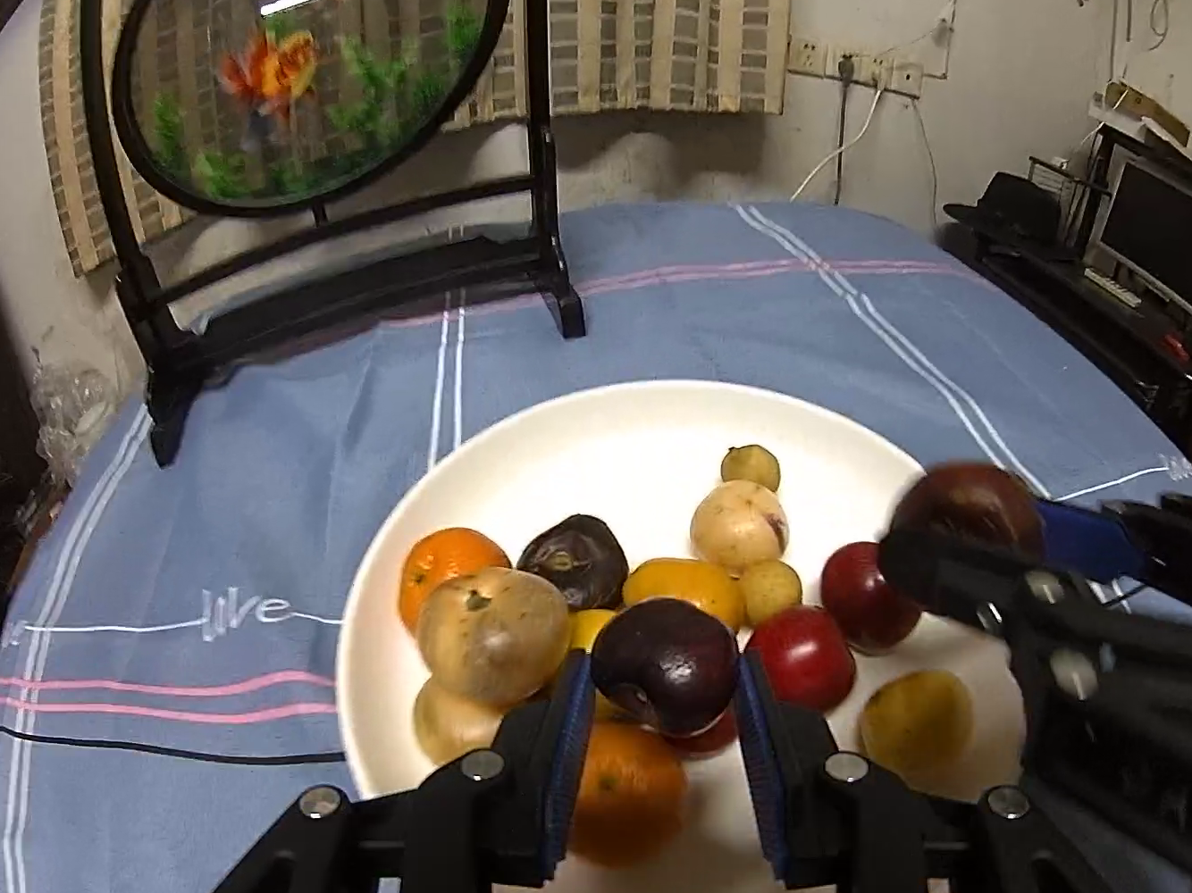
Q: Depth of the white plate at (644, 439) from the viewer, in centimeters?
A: The distance between the lens and the white plate at (644, 439) is 26.2 centimeters.
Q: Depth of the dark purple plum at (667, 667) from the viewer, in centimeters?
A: The distance between the lens and the dark purple plum at (667, 667) is 10.5 centimeters.
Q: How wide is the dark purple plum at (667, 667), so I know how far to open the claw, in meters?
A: The estimated width of the dark purple plum at (667, 667) is 0.031 meters.
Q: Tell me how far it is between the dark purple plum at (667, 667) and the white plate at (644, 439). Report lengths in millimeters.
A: From the dark purple plum at (667, 667) to the white plate at (644, 439) it is 171 millimeters.
